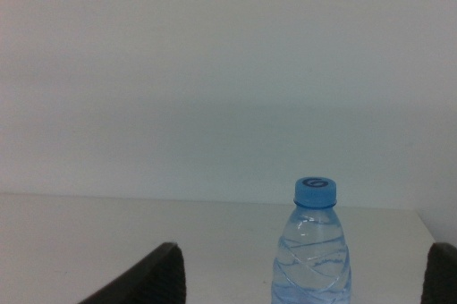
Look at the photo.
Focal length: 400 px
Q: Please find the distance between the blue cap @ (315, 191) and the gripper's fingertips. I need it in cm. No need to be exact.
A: 18 centimetres
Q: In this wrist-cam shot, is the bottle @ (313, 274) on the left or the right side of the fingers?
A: right
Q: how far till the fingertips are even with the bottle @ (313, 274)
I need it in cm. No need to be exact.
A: 15 centimetres
